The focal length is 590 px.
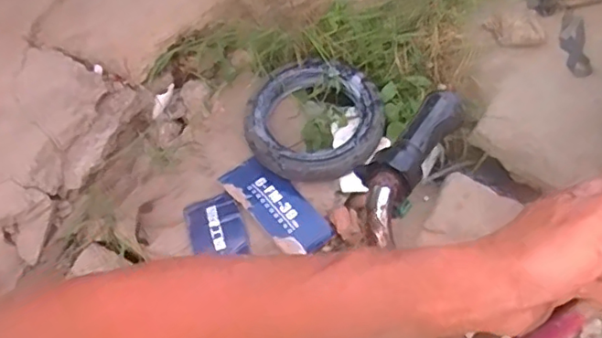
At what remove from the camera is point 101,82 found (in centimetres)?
158.7

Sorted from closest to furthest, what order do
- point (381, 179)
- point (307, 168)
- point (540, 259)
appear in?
point (540, 259) < point (381, 179) < point (307, 168)

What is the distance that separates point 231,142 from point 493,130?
28.85 inches

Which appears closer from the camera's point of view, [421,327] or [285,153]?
[421,327]

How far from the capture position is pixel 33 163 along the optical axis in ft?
4.79

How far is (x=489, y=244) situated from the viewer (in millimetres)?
334

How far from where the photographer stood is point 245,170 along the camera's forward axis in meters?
1.55

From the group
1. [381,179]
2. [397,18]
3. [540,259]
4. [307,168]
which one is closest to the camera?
[540,259]

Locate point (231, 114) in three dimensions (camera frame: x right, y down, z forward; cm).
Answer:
(-19.9, -15.4, 166.3)

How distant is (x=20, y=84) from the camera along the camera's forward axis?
158.5cm

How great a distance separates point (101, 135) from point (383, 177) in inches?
48.55

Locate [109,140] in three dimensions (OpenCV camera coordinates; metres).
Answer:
(-0.523, -0.079, 1.598)

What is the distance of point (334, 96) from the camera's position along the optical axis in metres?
1.68

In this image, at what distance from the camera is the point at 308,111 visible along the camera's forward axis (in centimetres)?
164.4

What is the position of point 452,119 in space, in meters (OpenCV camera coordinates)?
(0.147, -0.048, 0.570)

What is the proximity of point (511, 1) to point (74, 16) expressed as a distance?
123.0cm

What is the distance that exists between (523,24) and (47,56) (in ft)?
4.37

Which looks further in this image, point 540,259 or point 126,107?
point 126,107

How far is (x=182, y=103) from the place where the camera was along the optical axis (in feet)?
5.56

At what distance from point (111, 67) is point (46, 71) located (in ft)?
0.56

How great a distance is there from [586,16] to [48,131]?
1.49 meters

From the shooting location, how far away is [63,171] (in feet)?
4.91
